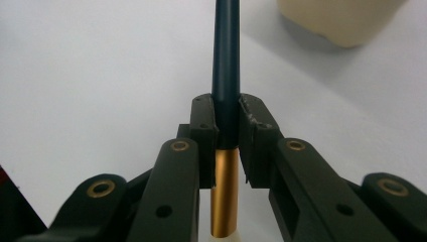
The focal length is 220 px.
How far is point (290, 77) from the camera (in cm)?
17.9
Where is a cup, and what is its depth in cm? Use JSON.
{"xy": [343, 19], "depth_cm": 14.2}
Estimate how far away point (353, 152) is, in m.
0.157
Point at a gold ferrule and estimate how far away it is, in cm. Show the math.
Position in the image: (224, 192)
Edges: (210, 193), (237, 193)
Span in the image = 237 − 210 = 27 px
Actual span ≈ 1.2 cm
Distance = focal length × actual span ÷ span in the image = 220 × 1.2 ÷ 27 = 9.8 cm
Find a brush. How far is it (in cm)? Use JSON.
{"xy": [224, 101], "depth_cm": 9.0}
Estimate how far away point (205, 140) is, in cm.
7.6
